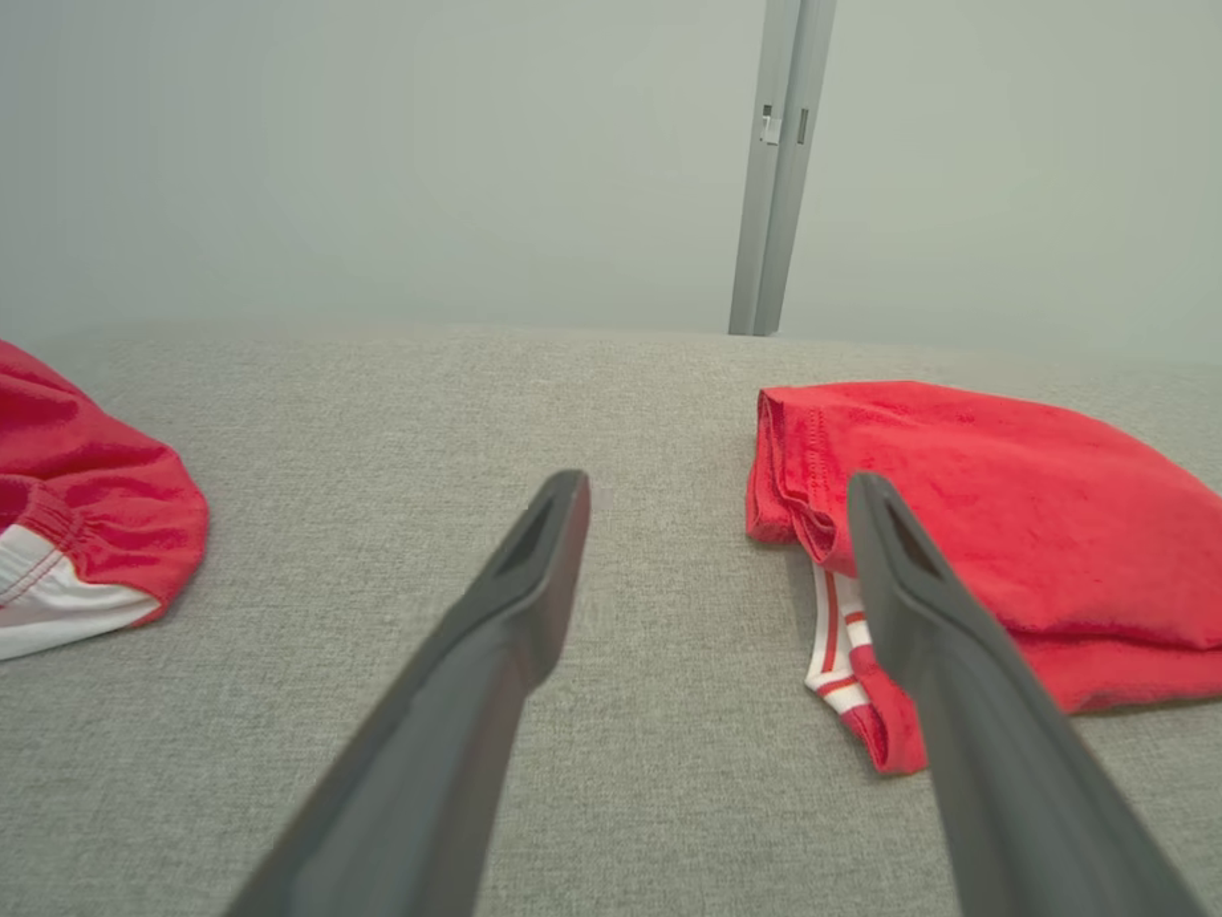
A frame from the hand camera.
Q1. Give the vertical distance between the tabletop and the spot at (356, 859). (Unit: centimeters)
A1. 14.1 centimetres.

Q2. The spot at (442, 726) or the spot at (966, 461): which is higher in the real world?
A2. The spot at (442, 726).

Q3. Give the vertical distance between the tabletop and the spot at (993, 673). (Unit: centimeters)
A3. 14.2 centimetres.

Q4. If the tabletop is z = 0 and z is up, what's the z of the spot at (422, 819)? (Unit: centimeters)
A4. 13.9 centimetres.

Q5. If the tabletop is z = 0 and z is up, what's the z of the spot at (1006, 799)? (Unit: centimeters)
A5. 14.2 centimetres.

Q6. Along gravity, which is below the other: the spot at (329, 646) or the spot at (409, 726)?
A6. The spot at (329, 646).

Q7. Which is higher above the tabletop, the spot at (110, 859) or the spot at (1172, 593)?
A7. The spot at (1172, 593).

